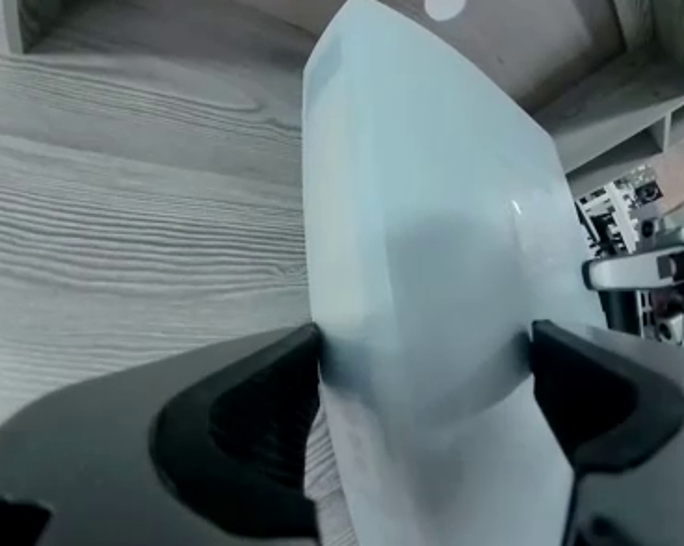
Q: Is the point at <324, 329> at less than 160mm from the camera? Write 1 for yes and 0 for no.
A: 1
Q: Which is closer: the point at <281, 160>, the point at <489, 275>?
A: The point at <489, 275>.
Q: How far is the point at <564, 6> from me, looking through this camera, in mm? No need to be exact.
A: Approx. 162mm.
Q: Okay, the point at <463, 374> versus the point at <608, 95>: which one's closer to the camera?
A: The point at <463, 374>.
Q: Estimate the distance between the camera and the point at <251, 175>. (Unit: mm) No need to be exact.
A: Approx. 170mm.
